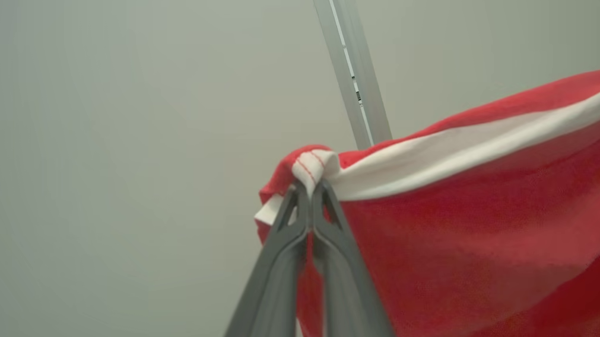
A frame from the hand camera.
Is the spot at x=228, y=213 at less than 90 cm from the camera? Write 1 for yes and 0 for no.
1
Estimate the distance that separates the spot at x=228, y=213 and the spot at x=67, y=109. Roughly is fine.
Roughly 28 cm
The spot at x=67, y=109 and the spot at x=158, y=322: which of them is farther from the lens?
The spot at x=158, y=322
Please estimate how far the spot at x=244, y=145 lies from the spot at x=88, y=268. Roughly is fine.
Roughly 31 cm
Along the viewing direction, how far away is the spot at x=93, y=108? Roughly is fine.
Roughly 41 cm
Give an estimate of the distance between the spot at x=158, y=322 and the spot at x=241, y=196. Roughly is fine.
Roughly 25 cm
